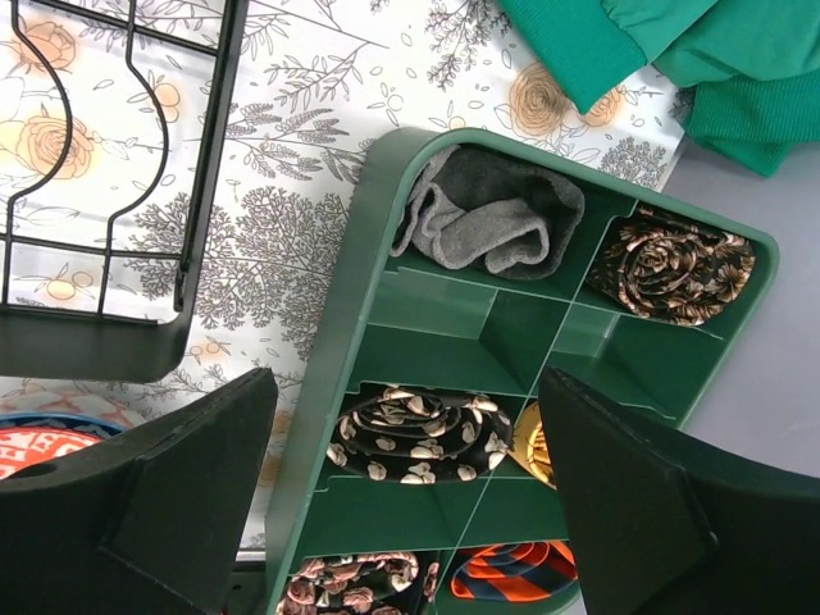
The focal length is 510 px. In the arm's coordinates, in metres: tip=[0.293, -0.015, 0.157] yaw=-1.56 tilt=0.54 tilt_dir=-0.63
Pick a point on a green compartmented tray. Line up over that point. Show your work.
Green compartmented tray: at (385, 231)
Where the gripper would land: (351, 291)
Gap right in the picture: about 0.012 m
Gap up in the picture: about 0.026 m
Picture right, in the arm's axes = (cos(yaw), sin(yaw)) = (cos(-1.56), sin(-1.56)) = (0.011, -1.000)
Picture up, in the arm's axes = (-sin(yaw), cos(yaw)) = (1.000, 0.011)
Move = gap right * picture right + gap up * picture up = 0.012 * (0.011, -1.000) + 0.026 * (1.000, 0.011) = (0.026, -0.012) m
Target = tip + move = (0.293, -0.015) + (0.026, -0.012) = (0.319, -0.027) m
Distance to move = sqrt(0.026^2 + (-0.012)^2) = 0.029 m
Lined up to begin with (within 0.02 m)? 0.029 >= 0.02, so no
